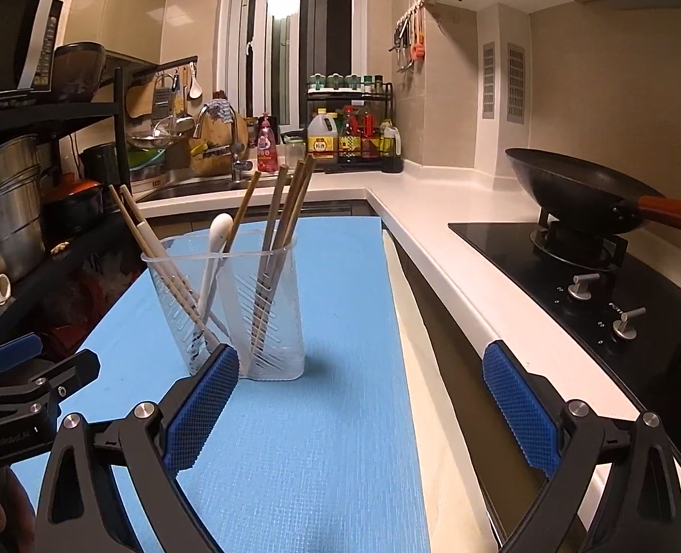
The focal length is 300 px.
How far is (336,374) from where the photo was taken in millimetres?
320

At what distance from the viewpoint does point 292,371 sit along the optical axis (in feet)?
1.028

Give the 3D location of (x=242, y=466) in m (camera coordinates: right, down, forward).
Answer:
(-0.087, 0.166, 0.216)

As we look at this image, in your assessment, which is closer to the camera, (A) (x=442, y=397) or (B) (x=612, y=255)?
(A) (x=442, y=397)

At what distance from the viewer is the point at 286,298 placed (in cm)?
27.6

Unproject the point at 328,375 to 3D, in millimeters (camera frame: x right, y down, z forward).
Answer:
(-14, 108, 319)

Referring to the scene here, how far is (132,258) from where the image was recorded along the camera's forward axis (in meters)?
0.913

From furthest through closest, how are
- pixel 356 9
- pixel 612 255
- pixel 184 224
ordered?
pixel 356 9, pixel 184 224, pixel 612 255

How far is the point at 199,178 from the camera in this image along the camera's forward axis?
1.322 metres

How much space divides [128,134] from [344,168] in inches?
46.57

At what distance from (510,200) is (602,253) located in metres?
0.450

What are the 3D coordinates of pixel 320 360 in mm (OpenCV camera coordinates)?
(-23, 96, 340)

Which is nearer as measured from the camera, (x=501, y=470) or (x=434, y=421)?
(x=501, y=470)

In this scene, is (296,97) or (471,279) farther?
(296,97)

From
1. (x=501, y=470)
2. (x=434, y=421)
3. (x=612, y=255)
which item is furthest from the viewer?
(x=612, y=255)

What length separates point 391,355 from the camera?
0.344 m

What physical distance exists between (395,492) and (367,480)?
2.6 centimetres

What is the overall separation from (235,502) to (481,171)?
1.137 meters

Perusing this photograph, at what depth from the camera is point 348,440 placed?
244 mm

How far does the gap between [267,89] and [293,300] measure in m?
1.448

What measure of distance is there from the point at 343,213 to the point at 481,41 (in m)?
0.835

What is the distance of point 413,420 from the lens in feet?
0.854

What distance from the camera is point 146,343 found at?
35.7cm
